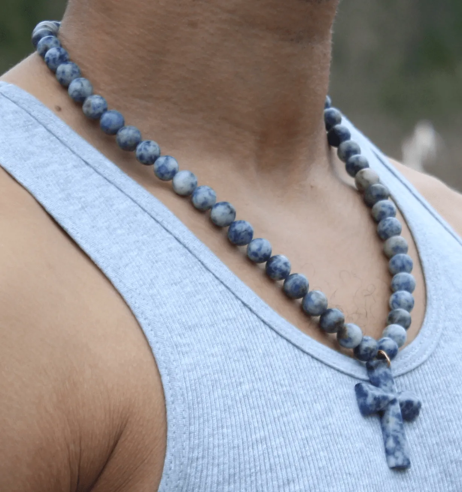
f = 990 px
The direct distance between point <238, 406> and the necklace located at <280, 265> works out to 74 mm.
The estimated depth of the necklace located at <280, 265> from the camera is 411 mm.
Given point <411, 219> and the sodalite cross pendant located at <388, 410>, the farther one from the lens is point <411, 219>.
